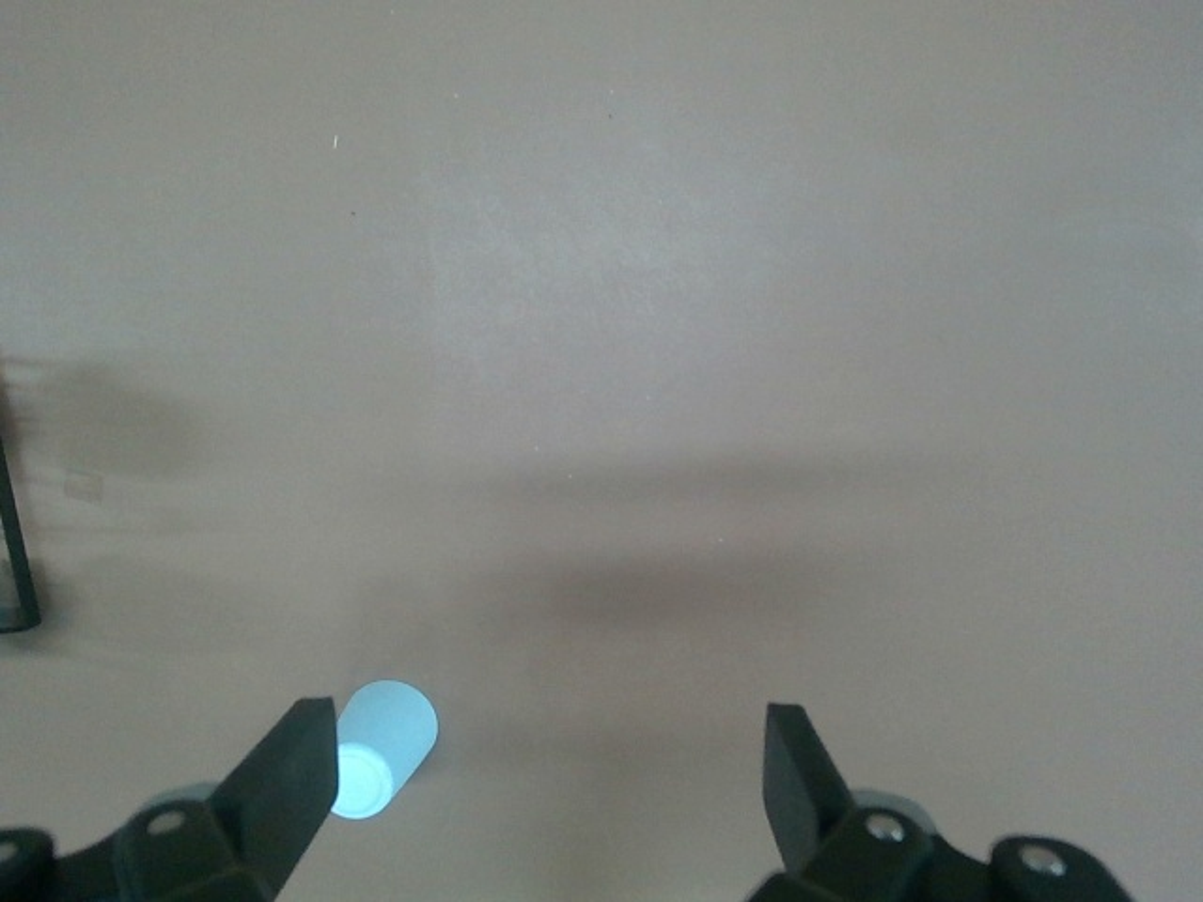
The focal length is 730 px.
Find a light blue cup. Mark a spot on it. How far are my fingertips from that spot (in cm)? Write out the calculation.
Where the fingertips would meet: pixel (558, 718), depth ≈ 16.4 cm
Light blue cup: pixel (386, 722), depth ≈ 53.0 cm
Ahead = object depth − fingertip depth = 53.0 − 16.4 = 36.6 cm
Right of the fingertips ≈ -15.0 cm
Down from the fingertips ≈ 13.7 cm
Total distance = √(ahead² + right² + down²) = √(36.6² + (-15.0)² + 13.7²) = 41.9 cm
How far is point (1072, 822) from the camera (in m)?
0.578
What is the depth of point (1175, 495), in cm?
53.7
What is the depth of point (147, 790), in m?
0.597
